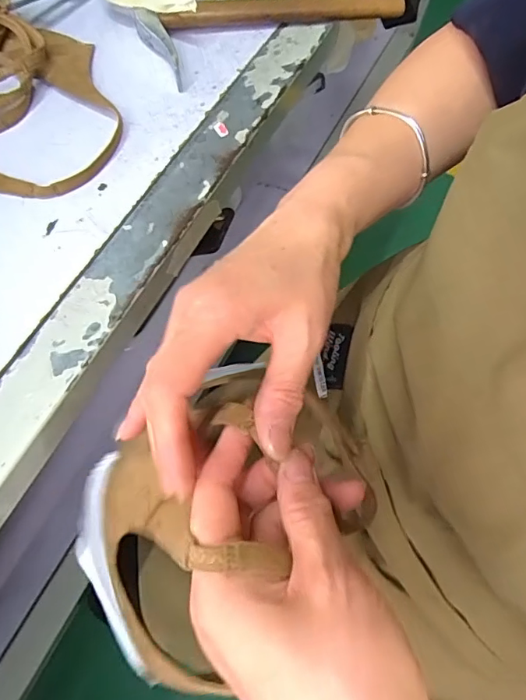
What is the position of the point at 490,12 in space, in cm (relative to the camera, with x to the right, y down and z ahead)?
(12.8, -19.1, 26.1)

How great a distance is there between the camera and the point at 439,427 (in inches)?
10.06

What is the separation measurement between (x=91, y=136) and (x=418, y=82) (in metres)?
0.23

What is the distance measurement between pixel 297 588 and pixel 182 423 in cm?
7.1

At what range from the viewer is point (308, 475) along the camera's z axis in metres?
0.22

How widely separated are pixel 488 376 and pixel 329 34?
1.155 ft

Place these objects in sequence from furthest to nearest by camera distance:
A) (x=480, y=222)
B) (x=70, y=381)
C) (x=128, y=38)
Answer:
(x=128, y=38)
(x=70, y=381)
(x=480, y=222)

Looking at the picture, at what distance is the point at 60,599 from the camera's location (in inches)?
24.45

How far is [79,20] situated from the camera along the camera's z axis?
0.40 m

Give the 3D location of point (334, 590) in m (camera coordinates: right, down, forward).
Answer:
(0.023, 0.077, 0.175)

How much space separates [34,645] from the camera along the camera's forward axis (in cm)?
61.1

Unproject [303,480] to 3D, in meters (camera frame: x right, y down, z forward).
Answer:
(0.017, 0.053, 0.216)

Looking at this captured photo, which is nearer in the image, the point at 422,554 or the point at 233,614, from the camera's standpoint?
the point at 233,614

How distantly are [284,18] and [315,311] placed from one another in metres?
0.33

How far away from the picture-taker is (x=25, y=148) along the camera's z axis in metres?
0.34

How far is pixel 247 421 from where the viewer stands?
0.731 feet

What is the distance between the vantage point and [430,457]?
264 millimetres

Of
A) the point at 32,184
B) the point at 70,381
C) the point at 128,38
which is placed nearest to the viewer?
the point at 70,381

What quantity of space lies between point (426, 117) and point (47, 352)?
268 millimetres

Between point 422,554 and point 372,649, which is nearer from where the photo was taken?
point 372,649

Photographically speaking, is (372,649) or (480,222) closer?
(372,649)

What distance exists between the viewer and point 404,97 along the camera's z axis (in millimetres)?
281

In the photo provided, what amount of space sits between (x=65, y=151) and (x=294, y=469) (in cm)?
28.2
